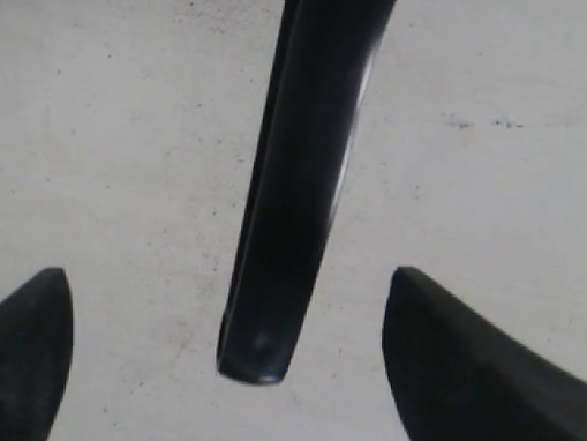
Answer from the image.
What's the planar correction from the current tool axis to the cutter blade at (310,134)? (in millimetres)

The gripper should go 17 mm to the right and 35 mm up.

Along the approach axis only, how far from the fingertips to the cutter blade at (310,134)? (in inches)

0.4 in or so.

